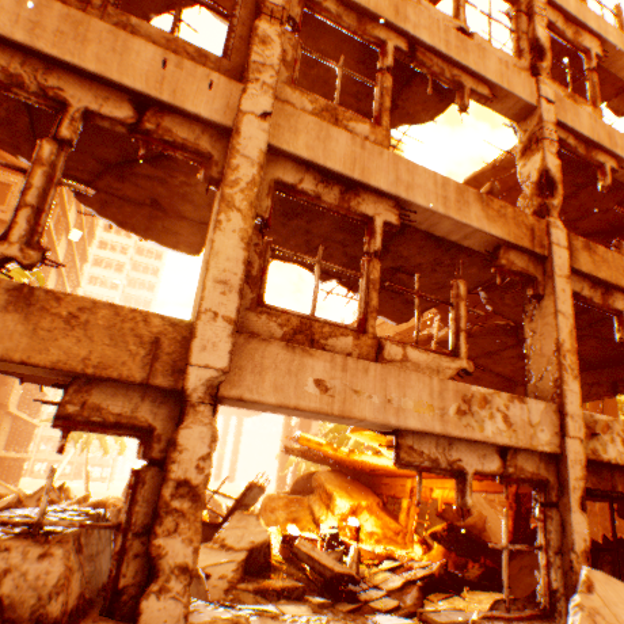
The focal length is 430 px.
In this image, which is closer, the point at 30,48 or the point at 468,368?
the point at 30,48

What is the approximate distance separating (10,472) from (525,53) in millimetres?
45315

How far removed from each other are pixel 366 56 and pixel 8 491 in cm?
1200

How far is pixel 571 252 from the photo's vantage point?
23.2 ft

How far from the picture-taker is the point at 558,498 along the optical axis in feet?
18.0

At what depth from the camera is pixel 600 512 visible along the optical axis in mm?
23945

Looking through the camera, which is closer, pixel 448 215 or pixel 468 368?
pixel 468 368

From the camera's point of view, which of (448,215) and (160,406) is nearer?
(160,406)

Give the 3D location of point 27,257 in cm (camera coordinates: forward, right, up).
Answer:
(394, -249, 46)

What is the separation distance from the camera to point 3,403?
30503mm

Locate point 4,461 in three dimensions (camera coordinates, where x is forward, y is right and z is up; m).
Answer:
(33.60, -23.75, -11.73)

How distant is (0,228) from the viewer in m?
25.0

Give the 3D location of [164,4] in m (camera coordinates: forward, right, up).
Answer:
(7.29, -2.29, 4.78)

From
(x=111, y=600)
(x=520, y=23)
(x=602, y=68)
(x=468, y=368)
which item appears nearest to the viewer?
(x=111, y=600)

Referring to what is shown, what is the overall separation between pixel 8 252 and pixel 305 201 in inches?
122

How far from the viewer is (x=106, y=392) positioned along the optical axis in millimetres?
3822

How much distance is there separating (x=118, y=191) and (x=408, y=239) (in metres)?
4.60

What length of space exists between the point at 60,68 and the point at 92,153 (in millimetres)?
1720

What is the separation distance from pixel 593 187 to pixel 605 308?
12.8 feet

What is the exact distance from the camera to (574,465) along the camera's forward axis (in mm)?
5566

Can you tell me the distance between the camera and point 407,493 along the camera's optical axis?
52.4 feet

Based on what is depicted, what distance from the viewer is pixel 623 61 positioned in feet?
33.7

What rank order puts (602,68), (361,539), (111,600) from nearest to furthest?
(111,600) → (602,68) → (361,539)
